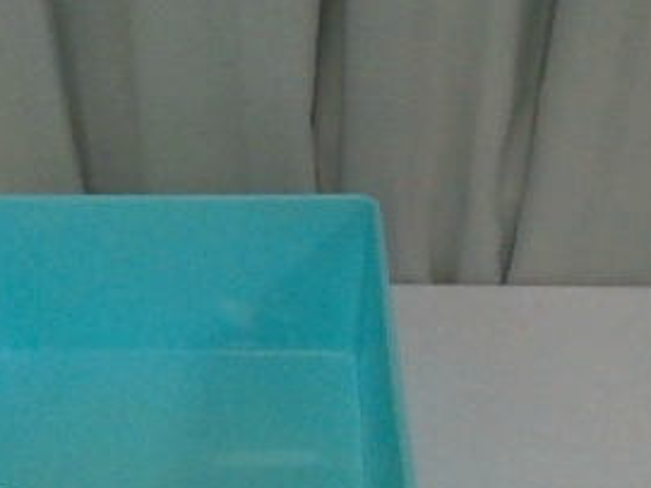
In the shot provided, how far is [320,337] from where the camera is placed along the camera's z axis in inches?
22.59

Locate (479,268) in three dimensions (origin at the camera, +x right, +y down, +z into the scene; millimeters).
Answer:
(100, 16, 625)

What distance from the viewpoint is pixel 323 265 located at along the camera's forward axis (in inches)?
21.84

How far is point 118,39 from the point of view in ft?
1.800

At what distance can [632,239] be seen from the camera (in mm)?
607

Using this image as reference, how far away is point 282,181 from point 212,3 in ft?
0.369

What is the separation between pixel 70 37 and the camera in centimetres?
55.0

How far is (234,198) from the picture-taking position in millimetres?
530

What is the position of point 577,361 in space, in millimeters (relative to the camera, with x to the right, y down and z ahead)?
(154, 72, 582)

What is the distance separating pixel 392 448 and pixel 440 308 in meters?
0.289

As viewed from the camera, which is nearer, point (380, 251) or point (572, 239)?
point (380, 251)

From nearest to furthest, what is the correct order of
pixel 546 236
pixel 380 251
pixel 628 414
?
pixel 380 251
pixel 628 414
pixel 546 236

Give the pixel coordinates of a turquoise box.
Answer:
[383, 433]

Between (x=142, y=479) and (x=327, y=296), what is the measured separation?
0.156 metres

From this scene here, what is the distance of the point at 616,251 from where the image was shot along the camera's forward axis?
0.610 m

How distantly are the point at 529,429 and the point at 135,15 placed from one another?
31.4cm

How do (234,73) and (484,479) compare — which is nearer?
(484,479)

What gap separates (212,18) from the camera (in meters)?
0.533
